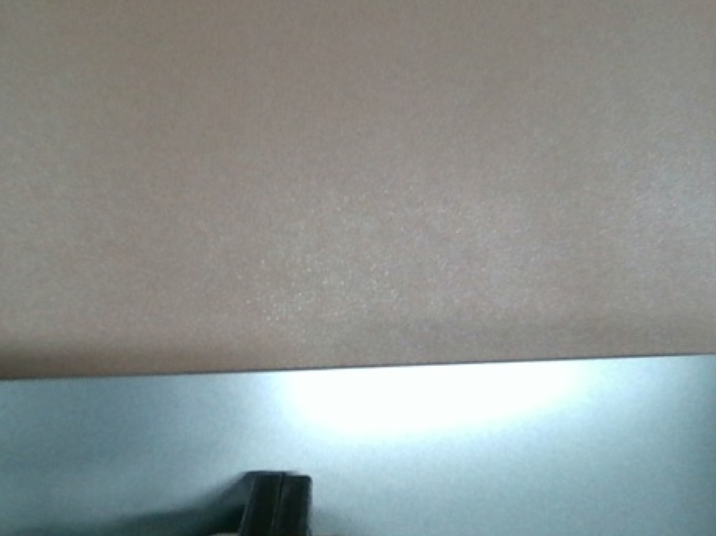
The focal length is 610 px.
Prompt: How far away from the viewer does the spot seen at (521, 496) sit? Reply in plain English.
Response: The depth at the spot seen at (521, 496) is 18.8 centimetres.

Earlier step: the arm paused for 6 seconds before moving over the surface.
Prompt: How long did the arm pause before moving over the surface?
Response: The arm paused for 6 seconds.

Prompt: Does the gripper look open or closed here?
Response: It looks closed.

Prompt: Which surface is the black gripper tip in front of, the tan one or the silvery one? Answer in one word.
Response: Silvery

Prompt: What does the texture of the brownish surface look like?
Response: It has a fine, grainy texture with tiny shiny specks.

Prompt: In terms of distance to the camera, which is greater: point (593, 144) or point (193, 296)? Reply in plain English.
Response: Of the pair point (593, 144) and point (193, 296), the one farther out is point (593, 144).

